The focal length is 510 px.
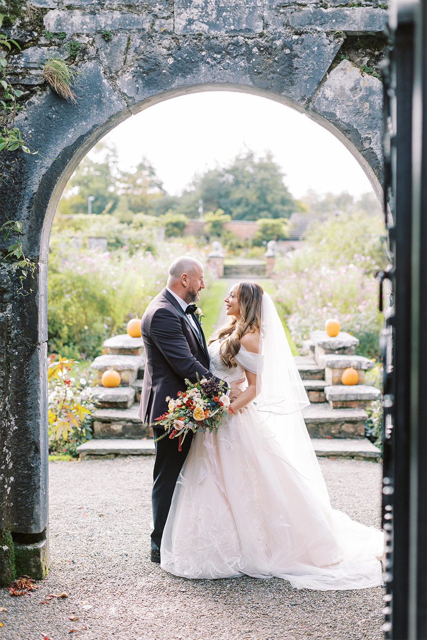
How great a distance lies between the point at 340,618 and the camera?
116 inches

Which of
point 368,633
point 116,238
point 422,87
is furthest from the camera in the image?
point 116,238

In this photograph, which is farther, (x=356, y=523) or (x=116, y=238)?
(x=116, y=238)

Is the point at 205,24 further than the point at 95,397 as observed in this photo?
No

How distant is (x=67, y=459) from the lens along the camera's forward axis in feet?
19.8

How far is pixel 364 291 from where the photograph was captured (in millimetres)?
9773

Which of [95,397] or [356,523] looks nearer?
[356,523]

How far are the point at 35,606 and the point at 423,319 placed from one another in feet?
9.51

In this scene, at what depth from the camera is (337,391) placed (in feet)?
21.6

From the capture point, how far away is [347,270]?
34.0 ft

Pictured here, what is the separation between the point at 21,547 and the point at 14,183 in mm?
2360

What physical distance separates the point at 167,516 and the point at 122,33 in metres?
3.19

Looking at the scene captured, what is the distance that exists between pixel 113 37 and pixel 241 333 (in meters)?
2.10

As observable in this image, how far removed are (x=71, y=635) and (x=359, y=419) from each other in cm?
441

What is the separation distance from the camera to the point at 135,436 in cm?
638

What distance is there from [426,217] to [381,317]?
7942 millimetres

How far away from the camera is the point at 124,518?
4.50 metres

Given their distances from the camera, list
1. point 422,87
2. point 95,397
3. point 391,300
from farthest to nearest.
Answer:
point 95,397
point 391,300
point 422,87

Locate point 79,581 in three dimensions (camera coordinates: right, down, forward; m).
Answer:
(-0.89, 1.73, 3.39)

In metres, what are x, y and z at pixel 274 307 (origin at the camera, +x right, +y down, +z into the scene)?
(0.45, -0.09, 3.79)

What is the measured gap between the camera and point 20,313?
331cm

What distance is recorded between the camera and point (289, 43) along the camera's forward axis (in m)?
3.16

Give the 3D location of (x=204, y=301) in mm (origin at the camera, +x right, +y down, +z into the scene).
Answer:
(-196, -406, 11250)
